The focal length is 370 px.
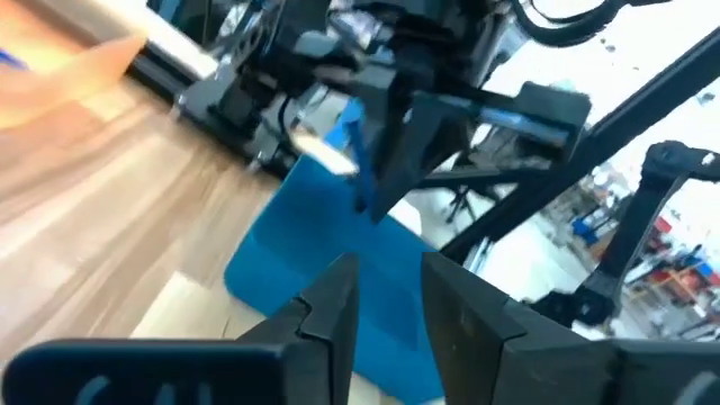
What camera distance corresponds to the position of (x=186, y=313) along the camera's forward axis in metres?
0.281

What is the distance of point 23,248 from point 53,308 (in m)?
0.049

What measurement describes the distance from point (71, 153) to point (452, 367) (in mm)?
359

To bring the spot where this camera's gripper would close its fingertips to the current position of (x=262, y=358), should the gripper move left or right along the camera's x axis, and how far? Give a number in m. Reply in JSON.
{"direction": "left", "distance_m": 0.020}

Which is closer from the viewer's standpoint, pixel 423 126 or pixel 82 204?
pixel 423 126

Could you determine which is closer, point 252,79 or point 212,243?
point 212,243

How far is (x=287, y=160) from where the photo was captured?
0.486m

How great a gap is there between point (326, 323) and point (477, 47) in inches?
8.82

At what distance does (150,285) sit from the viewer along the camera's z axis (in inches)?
10.90

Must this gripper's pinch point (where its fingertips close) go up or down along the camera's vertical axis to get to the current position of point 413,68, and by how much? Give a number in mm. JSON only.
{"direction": "up", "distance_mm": 110}

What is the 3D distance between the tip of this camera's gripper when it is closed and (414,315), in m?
0.394

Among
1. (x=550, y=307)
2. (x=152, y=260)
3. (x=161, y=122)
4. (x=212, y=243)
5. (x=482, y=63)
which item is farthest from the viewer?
(x=550, y=307)

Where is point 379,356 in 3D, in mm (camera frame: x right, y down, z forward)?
(15, 135, 327)

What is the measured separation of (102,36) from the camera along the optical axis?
1.378 feet

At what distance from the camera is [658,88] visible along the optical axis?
0.384 metres

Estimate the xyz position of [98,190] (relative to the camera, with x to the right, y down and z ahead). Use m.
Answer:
(-0.220, -0.012, 0.300)

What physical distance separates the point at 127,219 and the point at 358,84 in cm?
22.0

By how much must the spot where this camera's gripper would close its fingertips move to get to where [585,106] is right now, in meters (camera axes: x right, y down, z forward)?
(0.102, -0.069, 0.072)

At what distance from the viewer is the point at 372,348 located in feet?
1.060

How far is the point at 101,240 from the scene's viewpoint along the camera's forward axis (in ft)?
0.903

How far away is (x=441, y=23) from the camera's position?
22.3 centimetres

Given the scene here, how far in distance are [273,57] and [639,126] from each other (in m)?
0.420

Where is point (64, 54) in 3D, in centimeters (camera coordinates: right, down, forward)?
(-30.9, -15.7, 37.4)

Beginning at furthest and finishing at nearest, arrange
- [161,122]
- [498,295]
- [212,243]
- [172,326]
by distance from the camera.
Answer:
[161,122] > [212,243] > [172,326] > [498,295]

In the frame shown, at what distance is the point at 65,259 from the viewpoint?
0.250 m

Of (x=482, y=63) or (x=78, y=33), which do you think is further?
(x=78, y=33)

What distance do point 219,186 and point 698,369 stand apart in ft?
1.357
